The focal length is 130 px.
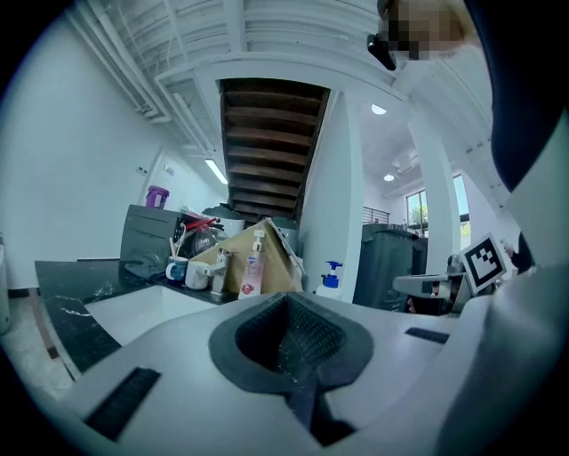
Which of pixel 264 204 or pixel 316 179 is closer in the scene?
pixel 316 179

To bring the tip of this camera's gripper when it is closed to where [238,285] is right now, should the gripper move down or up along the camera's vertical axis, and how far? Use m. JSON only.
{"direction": "down", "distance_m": 0.171}

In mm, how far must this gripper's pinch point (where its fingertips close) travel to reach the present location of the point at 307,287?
1480

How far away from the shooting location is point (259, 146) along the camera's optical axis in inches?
67.58

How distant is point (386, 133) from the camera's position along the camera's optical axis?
72.11 inches

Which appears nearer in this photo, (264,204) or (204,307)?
(204,307)

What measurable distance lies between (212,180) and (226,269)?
12.081 ft

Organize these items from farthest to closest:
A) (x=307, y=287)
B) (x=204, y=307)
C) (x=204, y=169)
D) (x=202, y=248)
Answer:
(x=204, y=169)
(x=307, y=287)
(x=202, y=248)
(x=204, y=307)

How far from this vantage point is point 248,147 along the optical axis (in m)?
1.72

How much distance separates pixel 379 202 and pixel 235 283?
17.644 ft

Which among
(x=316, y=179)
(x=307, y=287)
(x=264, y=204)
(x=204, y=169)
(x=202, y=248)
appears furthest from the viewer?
(x=204, y=169)

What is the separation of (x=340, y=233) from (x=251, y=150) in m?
1.66

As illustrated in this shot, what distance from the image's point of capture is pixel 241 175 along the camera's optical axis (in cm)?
205.5

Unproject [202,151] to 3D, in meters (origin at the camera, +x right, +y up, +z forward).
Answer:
(-1.603, 1.481, 2.165)

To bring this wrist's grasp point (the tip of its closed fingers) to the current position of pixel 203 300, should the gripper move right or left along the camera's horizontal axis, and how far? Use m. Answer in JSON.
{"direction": "left", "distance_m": 0.277}

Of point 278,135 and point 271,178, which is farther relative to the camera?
point 271,178

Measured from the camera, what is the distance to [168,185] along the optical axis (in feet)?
6.53

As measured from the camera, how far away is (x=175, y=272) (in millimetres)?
398

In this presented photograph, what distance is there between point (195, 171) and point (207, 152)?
769mm

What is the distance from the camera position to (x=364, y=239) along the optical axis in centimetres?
92.2

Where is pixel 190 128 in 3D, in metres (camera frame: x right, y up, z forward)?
(-1.464, 1.547, 1.550)

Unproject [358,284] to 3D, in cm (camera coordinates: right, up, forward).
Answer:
(55.1, -42.2, 88.4)

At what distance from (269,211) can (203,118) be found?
1.98 metres

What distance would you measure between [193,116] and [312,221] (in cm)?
226.7

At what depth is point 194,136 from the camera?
67.57 inches

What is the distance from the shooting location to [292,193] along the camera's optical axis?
7.116 feet

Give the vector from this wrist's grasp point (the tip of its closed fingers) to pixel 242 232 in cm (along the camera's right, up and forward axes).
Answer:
(-16.8, 3.5, 38.1)
